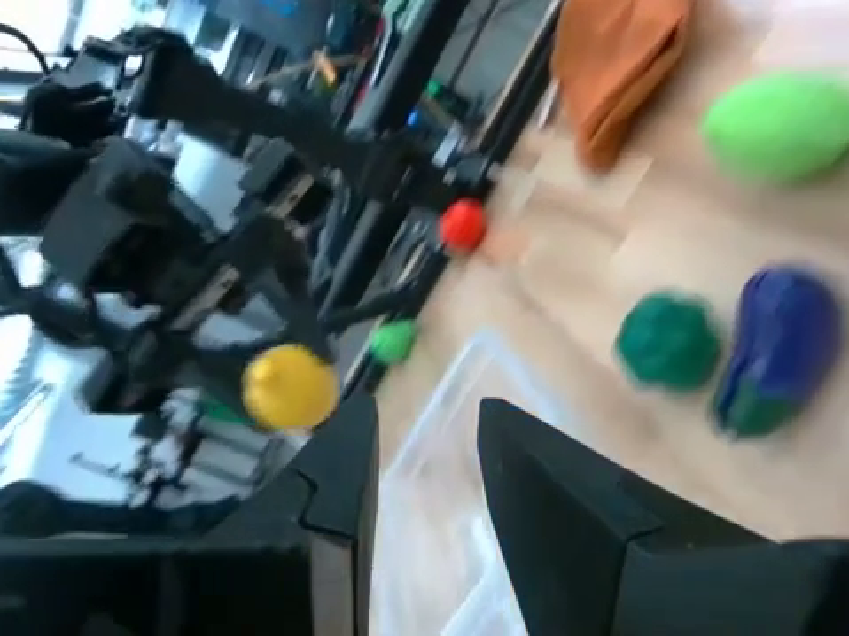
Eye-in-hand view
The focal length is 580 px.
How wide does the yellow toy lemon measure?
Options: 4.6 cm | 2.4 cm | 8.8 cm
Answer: 4.6 cm
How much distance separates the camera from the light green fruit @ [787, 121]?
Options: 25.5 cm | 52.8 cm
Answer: 25.5 cm
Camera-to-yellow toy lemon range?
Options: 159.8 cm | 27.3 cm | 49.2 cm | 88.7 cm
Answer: 27.3 cm
